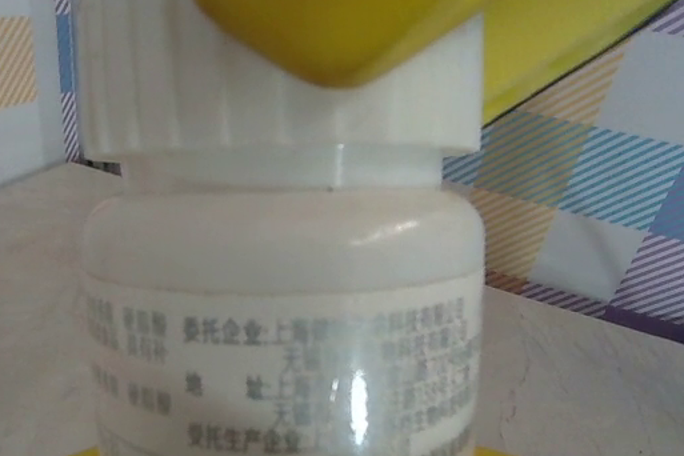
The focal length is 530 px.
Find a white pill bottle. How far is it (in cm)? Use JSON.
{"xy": [284, 263], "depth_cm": 4.6}
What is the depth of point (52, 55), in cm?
59.5
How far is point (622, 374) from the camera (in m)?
0.435
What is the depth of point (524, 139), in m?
0.527
